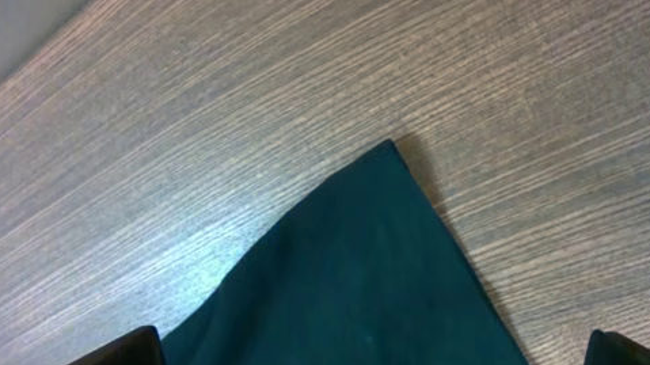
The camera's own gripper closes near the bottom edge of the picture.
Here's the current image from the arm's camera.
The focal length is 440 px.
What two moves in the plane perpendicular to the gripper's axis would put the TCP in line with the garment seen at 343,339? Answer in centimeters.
2.1 cm to the left / 9.1 cm down

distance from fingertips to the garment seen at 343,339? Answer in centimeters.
Around 13.6 cm

